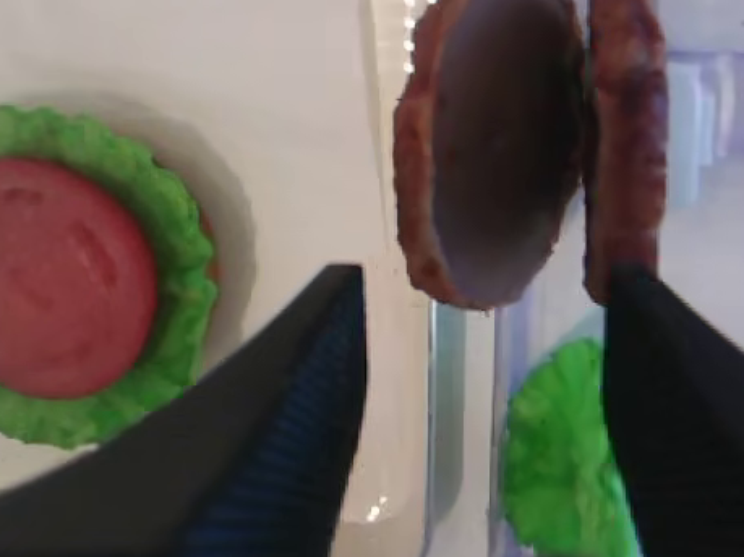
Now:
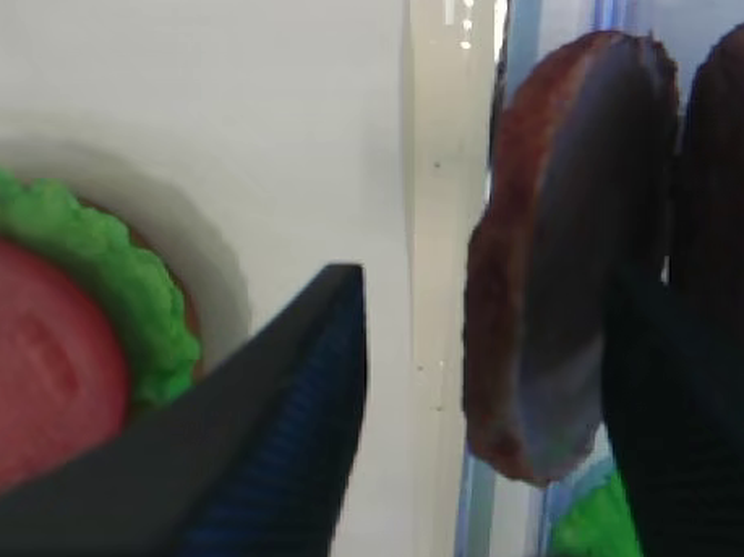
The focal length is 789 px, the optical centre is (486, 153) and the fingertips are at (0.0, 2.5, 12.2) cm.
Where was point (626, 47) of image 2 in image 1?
out of view
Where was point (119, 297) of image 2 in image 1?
[146, 209]
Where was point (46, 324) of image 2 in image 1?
[90, 230]
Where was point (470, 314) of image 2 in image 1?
[397, 167]
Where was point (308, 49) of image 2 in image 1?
[287, 6]
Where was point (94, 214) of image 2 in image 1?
[124, 142]
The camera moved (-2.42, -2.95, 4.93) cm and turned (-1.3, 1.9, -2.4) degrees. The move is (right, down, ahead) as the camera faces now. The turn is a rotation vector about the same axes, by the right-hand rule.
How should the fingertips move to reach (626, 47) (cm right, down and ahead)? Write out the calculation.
Same point in image 1: out of view, so can't triangulate
Depth by eye ≈ 15.0 cm
Right of the camera = (x - centre x) * depth / focal length = (626 - 486) * 15.0 / 789 = 2.7 cm
Down from the camera = (y - centre y) * depth / focal length = (47 - 153) * 15.0 / 789 = -2.0 cm
From the fingertips = (right, down, depth) - fingertips = (2.7, -2.0, 15.0) - (0.0, 2.5, 12.2) = (2.7, -4.5, 2.8) cm
Between the fingers? no
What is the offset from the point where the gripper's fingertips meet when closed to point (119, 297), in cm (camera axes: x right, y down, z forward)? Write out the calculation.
Same point in image 1: (146, 209)
Lens distortion: small
Without the rotation = (146, 209) rotated by (1.3, -1.9, 2.4) degrees = (113, 177)
Shift in y = 177 - 297 = -120 px
Pixels from centre = 177 - 153 = 24 px
Depth = (focal length * move down - pixels from centre * move ahead) / shift = (789 * (-2.95) - 24 * 4.93) / (-120) = (-2327.55 - 118.32) / (-120) = -2445.87 / (-120) = 20.4 cm
Right of the camera = (x - centre x) * depth / focal length = (119 - 486) * 20.4 / 789 = -9.5 cm
Down from the camera = (y - centre y) * depth / focal length = (297 - 153) * 20.4 / 789 = 3.7 cm
From the fingertips = (right, down, depth) - fingertips = (-9.5, 3.7, 20.4) - (0.0, 2.5, 12.2) = (-9.5, 1.2, 8.2) cm
Between the fingers? no
